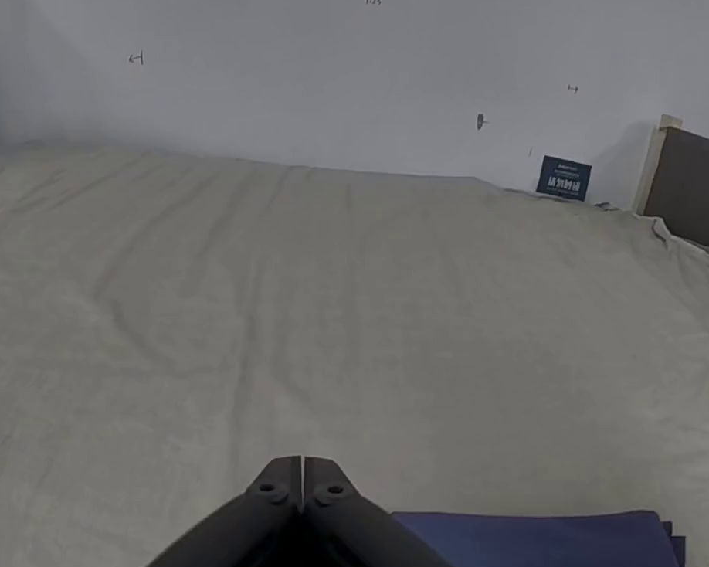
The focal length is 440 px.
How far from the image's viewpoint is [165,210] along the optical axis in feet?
2.197

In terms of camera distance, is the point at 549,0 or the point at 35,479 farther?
the point at 549,0

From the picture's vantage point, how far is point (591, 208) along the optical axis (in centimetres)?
111.3

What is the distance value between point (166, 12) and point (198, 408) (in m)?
1.107

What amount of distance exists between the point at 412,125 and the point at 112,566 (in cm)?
116.2

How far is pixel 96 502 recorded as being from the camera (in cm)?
23.3

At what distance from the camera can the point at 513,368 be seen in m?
0.444

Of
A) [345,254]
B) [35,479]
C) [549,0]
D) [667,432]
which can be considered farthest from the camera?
[549,0]

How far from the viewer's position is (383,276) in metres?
0.579

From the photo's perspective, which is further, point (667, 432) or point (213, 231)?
point (213, 231)

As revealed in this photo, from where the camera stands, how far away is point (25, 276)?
0.429 meters

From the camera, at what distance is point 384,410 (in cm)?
36.6

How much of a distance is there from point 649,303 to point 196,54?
3.879ft

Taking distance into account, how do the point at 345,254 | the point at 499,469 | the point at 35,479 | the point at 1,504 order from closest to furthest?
the point at 1,504 < the point at 35,479 < the point at 499,469 < the point at 345,254

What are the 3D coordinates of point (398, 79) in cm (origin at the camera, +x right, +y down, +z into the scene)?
(12.6, -54.0, 108.6)

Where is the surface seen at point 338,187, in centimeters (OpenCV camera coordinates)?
(-3.2, -20.7, 92.7)

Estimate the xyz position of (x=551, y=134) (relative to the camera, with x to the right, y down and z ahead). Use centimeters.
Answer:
(58.7, -42.9, 116.3)

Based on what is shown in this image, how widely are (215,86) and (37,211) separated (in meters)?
0.645

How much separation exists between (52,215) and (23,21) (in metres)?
0.900

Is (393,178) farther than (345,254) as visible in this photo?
Yes

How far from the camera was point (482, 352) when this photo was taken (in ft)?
1.515

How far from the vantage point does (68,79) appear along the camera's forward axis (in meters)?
1.009

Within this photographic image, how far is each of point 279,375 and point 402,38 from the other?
0.994 meters
